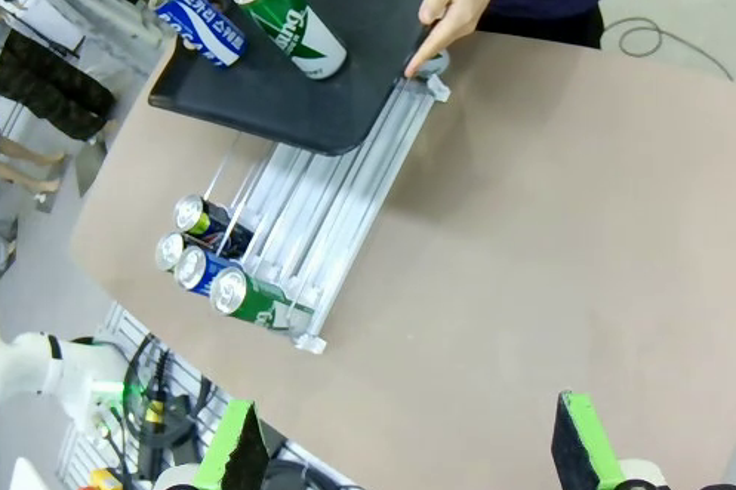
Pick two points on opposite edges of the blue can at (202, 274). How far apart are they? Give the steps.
Actual span: about 5.0 cm
Edge pixels: (195, 292), (212, 252)
Span in pixels = sqrt((212 - 195)^2 + (292 - 252)^2) = 43 px
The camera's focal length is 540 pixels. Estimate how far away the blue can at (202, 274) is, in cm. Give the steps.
Depth = focal length * actual span / span in pixels = 540 * 5.0 / 43 = 62.8 cm
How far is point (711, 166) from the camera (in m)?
0.530
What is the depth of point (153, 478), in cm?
84.7
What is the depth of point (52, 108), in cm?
223.2
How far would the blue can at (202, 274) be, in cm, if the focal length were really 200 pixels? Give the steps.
Depth = focal length * actual span / span in pixels = 200 * 5.0 / 43 = 23.3 cm
